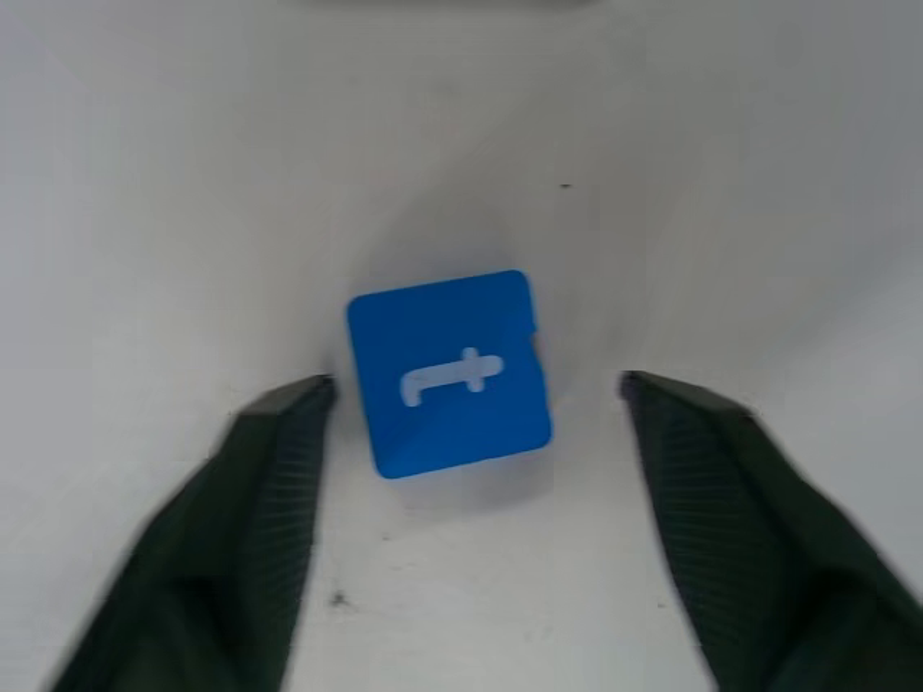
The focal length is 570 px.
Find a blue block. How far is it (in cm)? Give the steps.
Pixel: (447, 359)
Endpoints: (434, 282), (467, 461)
Size in the image = √((467 − 434)² + (461 − 282)²) = 182 px
True size ≈ 3.0 cm
Distance from the camera = focal length × true size / size in the image = 570 × 3.0 / 182 = 9.4 cm
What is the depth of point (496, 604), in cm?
11.0
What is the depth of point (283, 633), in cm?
7.3
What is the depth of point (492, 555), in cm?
11.0
